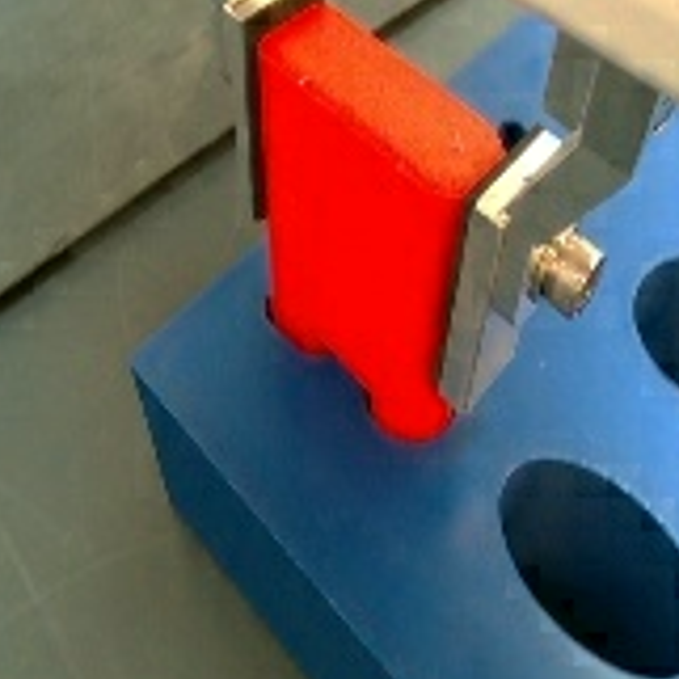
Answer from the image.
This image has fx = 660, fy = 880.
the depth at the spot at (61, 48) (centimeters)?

Looks like 26.0 cm.

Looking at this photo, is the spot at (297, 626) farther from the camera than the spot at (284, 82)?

yes

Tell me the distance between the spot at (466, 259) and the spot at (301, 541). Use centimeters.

Around 6.0 cm, point to point.

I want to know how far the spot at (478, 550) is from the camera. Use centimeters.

The camera is 14.2 cm from the spot at (478, 550).

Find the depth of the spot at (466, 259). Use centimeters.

Its depth is about 11.5 cm.

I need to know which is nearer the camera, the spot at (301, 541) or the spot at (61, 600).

It looks like the spot at (301, 541) is nearer.

